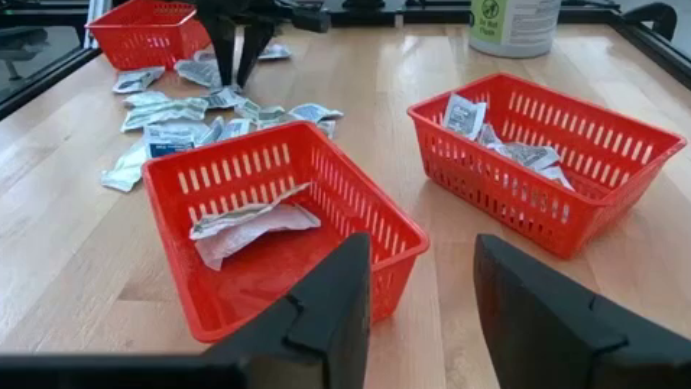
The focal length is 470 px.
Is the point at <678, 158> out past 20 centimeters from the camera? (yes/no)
Yes
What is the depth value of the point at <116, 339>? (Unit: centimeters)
25.5 centimeters
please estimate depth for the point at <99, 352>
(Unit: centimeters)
24.8 centimeters
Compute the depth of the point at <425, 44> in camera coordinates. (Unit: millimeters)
604 millimeters
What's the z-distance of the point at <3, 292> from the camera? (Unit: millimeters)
285 millimeters
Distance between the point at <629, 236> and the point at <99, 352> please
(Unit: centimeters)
31.4 centimeters
